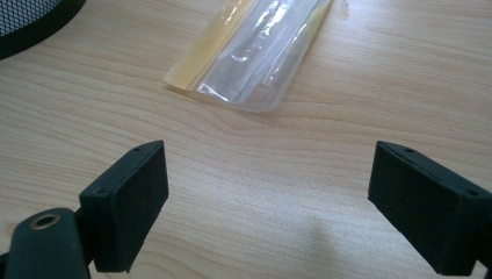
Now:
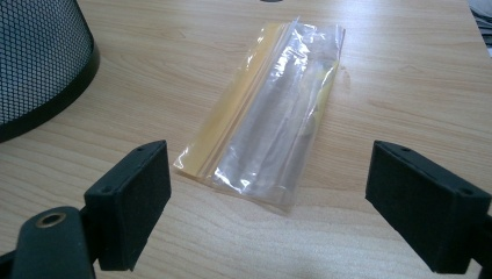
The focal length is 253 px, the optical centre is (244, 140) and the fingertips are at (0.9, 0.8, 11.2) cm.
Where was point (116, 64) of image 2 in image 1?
out of view
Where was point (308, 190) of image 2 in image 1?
[297, 103]
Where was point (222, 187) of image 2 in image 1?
[210, 100]
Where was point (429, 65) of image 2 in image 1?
out of view
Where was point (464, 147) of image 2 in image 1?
[460, 67]
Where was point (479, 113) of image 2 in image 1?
[481, 37]
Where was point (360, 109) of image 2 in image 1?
[356, 34]
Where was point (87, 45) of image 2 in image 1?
out of view
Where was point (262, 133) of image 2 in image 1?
[252, 52]
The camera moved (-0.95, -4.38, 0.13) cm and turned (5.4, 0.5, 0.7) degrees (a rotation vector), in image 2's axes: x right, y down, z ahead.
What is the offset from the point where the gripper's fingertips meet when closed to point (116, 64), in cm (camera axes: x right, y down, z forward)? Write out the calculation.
Match in image 1: out of view, so can't triangulate
Estimated depth: about 27.0 cm
Right of the camera = (x - centre x) * depth / focal length = (116 - 244) * 27.0 / 253 = -13.7 cm
Down from the camera = (y - centre y) * depth / focal length = (64 - 140) * 27.0 / 253 = -8.1 cm
From the fingertips = (right, down, depth) - fingertips = (-13.7, -8.1, 27.0) - (0.9, 0.8, 11.2) = (-14.6, -8.9, 15.8) cm
If I closed now, would that point be between the fingertips? no
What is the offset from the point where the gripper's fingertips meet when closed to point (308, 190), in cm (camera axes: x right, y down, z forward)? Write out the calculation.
Match in image 1: (297, 103)
Lens distortion: small
Without the rotation = (297, 103) rotated by (-5.4, -0.5, -0.7) degrees = (294, 127)
Disparity in y = 127 - 190 = -63 px
Pixels from centre = 127 - 140 = -13 px
Depth = (focal length * move down - pixels from centre * move ahead) / disparity = (253 * (-4.38) - (-13) * 0.13) / (-63) = (-1108.14 - (-1.69)) / (-63) = -1106.45 / (-63) = 17.6 cm
Right of the camera = (x - centre x) * depth / focal length = (308 - 244) * 17.6 / 253 = 4.5 cm
Down from the camera = (y - centre y) * depth / focal length = (190 - 140) * 17.6 / 253 = 3.5 cm
From the fingertips = (right, down, depth) - fingertips = (4.5, 3.5, 17.6) - (0.9, 0.8, 11.2) = (3.6, 2.7, 6.4) cm
If I closed now, would that point be between the fingertips? no
